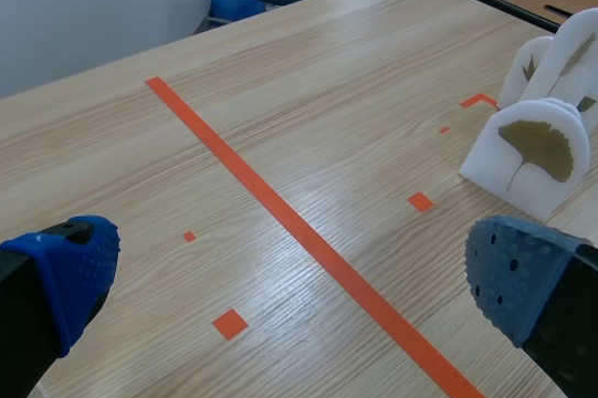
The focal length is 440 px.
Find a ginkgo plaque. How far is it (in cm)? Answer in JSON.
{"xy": [537, 149], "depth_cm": 37.0}
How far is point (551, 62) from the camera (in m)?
0.40
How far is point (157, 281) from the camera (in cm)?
34.9
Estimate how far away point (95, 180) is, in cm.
41.9
